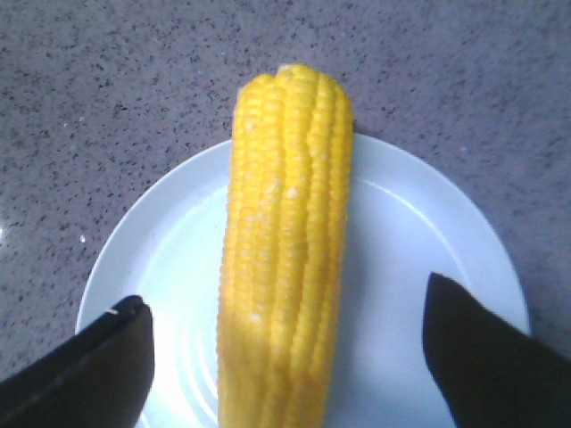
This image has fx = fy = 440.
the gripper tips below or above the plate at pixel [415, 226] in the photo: below
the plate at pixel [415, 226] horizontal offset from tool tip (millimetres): right 57
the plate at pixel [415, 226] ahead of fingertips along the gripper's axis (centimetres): 8.7
